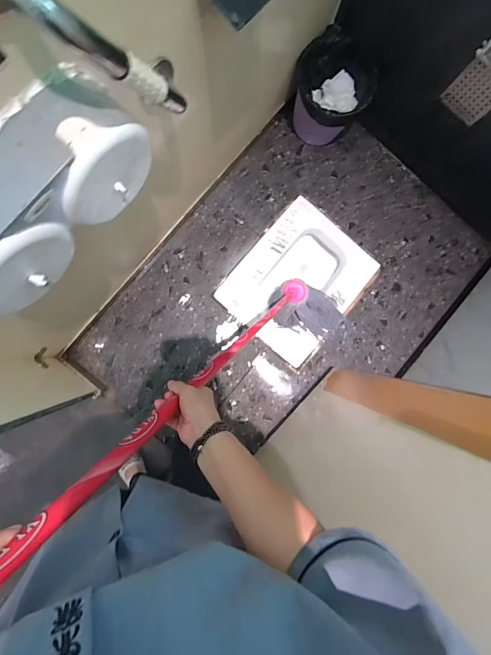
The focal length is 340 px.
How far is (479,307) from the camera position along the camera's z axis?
1.10 metres

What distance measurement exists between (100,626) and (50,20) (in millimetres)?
500

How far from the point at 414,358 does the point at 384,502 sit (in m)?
0.77

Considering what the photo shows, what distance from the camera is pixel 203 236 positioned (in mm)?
1196

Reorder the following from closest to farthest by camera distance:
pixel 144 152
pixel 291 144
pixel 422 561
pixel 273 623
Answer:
pixel 273 623
pixel 422 561
pixel 144 152
pixel 291 144

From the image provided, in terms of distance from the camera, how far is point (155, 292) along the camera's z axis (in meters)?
1.17

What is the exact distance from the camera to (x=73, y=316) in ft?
3.35

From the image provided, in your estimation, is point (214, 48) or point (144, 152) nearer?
point (144, 152)

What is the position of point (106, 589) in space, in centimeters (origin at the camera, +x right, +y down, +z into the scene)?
(-9.2, 17.3, 22.4)

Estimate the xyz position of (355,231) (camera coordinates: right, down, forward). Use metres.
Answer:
(0.398, -0.349, 1.230)

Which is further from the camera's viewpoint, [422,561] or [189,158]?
[189,158]

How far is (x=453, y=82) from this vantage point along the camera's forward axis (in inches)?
36.66

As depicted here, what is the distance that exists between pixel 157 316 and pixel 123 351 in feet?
0.54

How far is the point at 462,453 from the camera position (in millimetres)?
501

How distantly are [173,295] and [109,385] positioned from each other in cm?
37.7

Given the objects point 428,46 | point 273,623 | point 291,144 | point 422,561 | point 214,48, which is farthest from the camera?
point 291,144

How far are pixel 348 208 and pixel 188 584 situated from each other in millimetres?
1232

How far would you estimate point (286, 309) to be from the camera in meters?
1.17

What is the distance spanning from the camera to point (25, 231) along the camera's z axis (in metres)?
0.45

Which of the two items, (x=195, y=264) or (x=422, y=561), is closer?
(x=422, y=561)

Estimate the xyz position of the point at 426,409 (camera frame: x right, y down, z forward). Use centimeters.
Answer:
(34.7, 15.8, 65.1)

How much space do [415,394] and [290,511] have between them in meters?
0.49

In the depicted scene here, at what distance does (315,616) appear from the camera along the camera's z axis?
0.752ft
